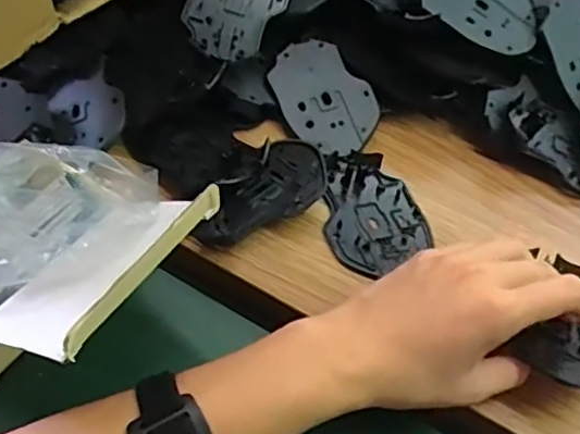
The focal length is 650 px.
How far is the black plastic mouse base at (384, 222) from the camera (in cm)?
47.4
